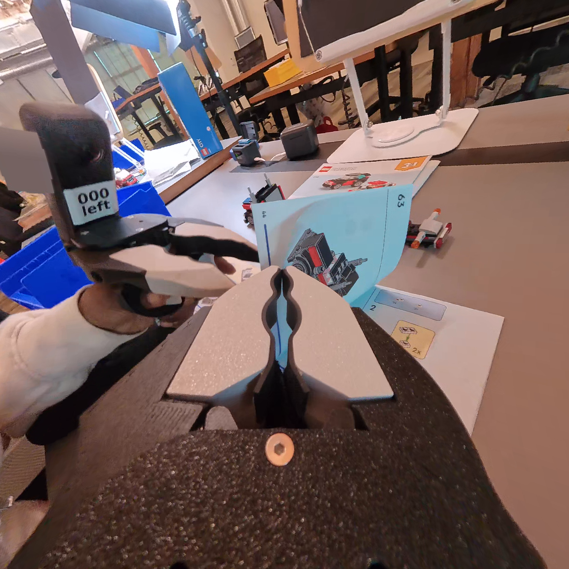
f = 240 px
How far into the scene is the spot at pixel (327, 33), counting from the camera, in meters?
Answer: approx. 0.369 m
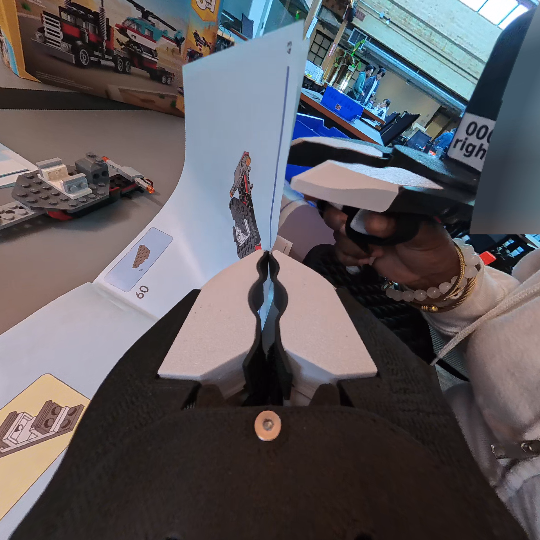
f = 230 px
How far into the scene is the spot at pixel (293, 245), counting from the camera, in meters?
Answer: approx. 0.315 m
